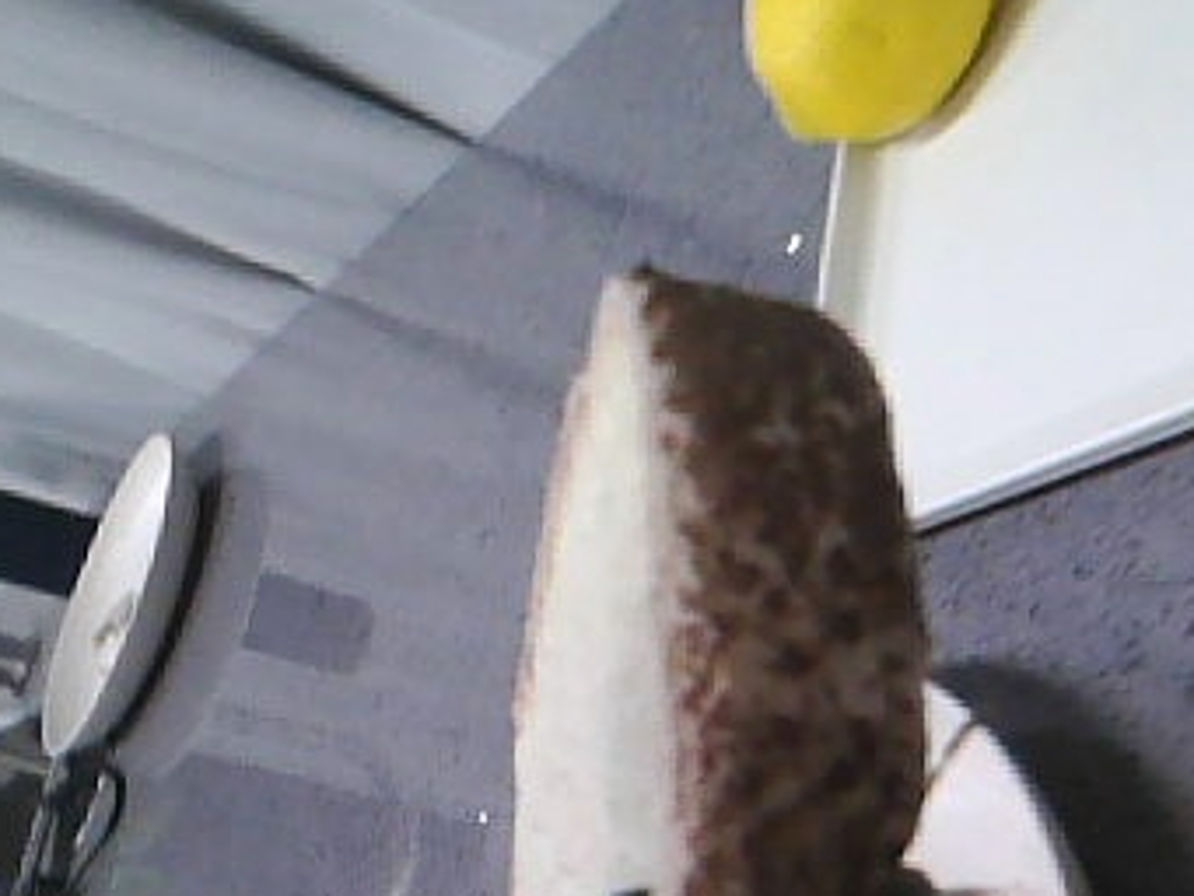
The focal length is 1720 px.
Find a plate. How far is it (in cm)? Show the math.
Pixel: (120, 607)
Edge pixels: (63, 755), (178, 462)
Apparent size = √((178 - 63)² + (755 - 462)²) = 315 px
Real size ≈ 19.1 cm
Depth = focal length × real size / apparent size = 1720 × 19.1 / 315 = 104.3 cm
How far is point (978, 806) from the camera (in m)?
0.337
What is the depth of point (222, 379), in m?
1.121
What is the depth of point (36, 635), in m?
1.342
